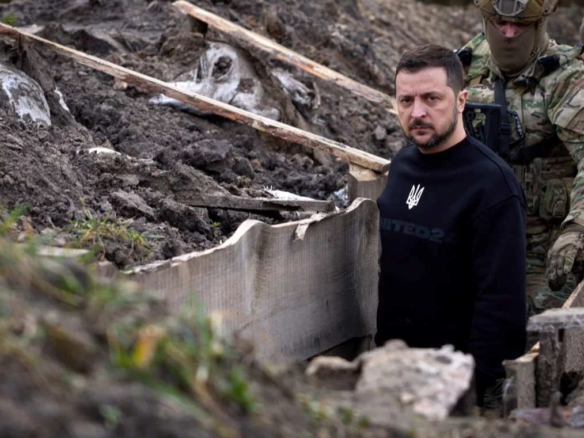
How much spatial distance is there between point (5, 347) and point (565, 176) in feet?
14.3

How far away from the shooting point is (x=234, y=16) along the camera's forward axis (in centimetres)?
916

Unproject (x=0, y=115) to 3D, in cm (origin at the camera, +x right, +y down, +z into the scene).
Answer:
(-148, -53, 551)

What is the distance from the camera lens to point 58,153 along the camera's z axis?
5.35 metres

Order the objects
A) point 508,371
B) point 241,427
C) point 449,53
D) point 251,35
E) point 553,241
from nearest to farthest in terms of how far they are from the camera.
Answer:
point 241,427, point 508,371, point 449,53, point 553,241, point 251,35

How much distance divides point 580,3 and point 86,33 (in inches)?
462

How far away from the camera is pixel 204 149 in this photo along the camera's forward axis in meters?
6.04

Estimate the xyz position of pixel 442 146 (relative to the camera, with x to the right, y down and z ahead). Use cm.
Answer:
(67, -32, 488)

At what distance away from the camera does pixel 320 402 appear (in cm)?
299

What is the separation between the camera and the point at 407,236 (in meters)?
4.88

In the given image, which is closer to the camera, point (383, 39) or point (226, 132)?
point (226, 132)

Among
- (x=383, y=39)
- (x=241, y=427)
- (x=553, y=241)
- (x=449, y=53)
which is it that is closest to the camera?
(x=241, y=427)

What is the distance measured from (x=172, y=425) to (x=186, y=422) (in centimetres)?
5

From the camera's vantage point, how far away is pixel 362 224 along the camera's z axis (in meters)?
5.61

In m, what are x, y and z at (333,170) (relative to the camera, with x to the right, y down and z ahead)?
(0.26, -0.31, 6.94)

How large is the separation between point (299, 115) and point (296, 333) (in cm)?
301

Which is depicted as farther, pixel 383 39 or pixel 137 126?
pixel 383 39

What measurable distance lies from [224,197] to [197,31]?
10.7 ft

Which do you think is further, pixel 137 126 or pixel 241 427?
pixel 137 126

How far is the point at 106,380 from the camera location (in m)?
2.49

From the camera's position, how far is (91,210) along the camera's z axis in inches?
192

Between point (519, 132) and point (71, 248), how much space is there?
288cm

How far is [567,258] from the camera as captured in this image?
5353mm
